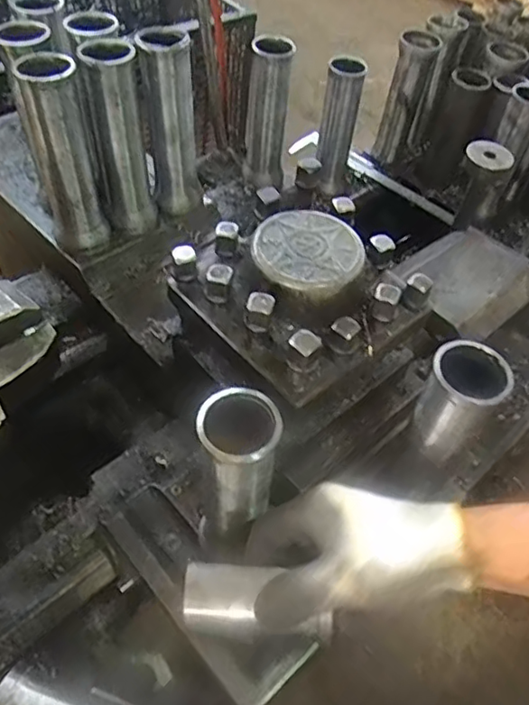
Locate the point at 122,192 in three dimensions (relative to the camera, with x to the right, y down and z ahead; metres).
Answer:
(-0.151, -0.170, 0.618)

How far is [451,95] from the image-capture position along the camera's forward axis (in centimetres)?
79.0

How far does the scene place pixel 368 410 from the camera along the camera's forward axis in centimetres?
50.9

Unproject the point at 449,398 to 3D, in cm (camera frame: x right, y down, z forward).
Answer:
(11.7, 2.9, 36.9)

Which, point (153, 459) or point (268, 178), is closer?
point (153, 459)

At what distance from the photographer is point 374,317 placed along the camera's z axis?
0.423m

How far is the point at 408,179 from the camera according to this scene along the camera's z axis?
864 millimetres

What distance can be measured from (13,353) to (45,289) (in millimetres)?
236

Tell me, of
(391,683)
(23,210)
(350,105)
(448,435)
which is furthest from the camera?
(391,683)

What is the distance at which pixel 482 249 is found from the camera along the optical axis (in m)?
0.604

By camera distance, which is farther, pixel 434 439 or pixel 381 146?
pixel 381 146

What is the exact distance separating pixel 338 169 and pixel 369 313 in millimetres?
468

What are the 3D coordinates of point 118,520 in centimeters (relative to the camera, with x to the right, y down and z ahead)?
(-12.5, 14.4, 51.0)

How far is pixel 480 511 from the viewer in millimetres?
358

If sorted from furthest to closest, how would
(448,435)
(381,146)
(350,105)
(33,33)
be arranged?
(381,146), (350,105), (33,33), (448,435)

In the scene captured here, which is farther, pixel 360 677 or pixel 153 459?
pixel 360 677

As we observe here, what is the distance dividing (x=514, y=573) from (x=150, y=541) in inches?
11.52

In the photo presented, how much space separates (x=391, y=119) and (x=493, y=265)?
0.359 meters

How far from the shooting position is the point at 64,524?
536 millimetres

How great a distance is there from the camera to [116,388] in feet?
2.296

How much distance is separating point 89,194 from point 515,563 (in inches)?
19.29

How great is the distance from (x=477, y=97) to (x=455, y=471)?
50.4 centimetres

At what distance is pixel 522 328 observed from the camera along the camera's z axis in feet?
2.659
